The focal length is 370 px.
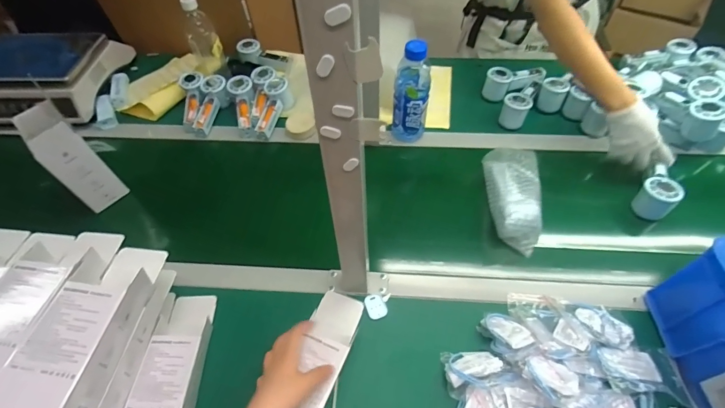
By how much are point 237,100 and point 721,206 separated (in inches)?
43.72

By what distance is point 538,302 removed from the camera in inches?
22.97

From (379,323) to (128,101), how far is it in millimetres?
833

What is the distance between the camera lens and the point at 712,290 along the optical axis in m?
0.463

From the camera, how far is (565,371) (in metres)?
0.491

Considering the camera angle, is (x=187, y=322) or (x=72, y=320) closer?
(x=72, y=320)

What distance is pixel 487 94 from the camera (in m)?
0.872

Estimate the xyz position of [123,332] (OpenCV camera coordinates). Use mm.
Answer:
(-276, 148, 425)

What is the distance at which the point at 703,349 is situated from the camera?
0.474m

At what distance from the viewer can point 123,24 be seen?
0.992m

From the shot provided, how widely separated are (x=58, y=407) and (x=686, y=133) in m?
1.047

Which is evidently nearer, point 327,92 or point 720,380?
point 327,92

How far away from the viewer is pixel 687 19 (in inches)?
66.71

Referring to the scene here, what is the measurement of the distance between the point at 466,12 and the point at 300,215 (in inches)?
28.95

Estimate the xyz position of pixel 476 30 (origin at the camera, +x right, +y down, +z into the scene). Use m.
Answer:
(0.307, -0.466, 0.989)

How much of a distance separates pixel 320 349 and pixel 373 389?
11.0 centimetres

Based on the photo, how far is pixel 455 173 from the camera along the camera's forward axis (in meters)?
0.947

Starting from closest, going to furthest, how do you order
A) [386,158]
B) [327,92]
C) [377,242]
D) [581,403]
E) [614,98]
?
1. [327,92]
2. [581,403]
3. [614,98]
4. [386,158]
5. [377,242]

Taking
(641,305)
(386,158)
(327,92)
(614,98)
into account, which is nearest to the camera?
(327,92)

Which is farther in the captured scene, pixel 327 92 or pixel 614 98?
pixel 614 98

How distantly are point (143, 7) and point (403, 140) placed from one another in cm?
77.5

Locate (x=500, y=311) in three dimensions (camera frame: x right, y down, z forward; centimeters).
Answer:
(21.8, 17.0, 58.0)

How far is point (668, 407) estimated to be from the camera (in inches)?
19.48
